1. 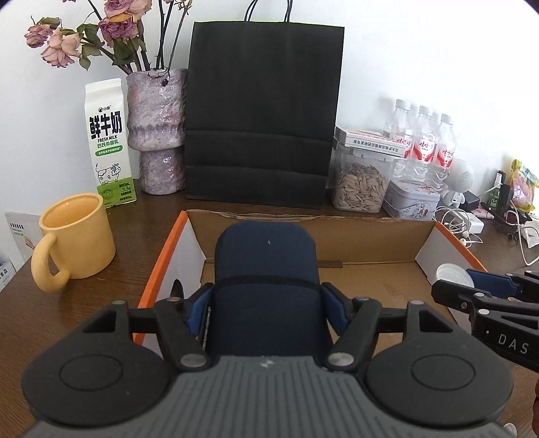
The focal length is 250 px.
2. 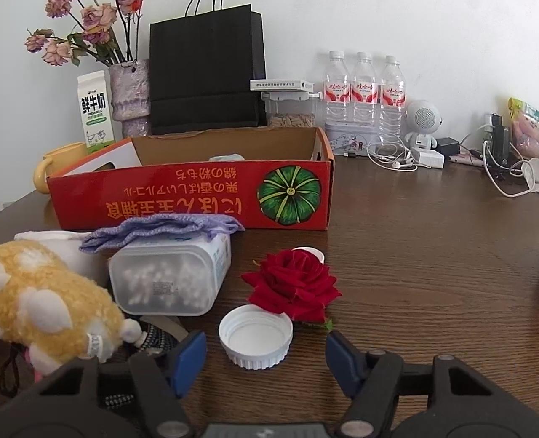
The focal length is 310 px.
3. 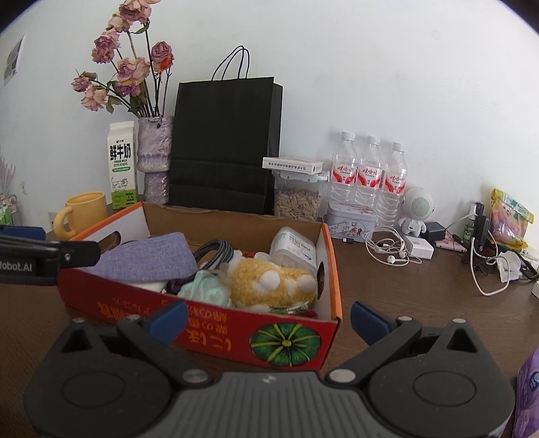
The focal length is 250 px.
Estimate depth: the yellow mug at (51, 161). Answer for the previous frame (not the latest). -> about 47.2 cm
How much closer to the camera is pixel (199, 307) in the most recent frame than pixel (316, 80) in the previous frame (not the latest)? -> 49.7 cm
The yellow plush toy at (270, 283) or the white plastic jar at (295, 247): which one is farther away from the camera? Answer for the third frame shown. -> the white plastic jar
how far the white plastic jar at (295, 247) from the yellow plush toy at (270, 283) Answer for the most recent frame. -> about 11.3 cm
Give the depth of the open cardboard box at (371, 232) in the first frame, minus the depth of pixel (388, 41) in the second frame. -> -31.9 cm
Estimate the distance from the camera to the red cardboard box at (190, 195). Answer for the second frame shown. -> about 30.0 cm
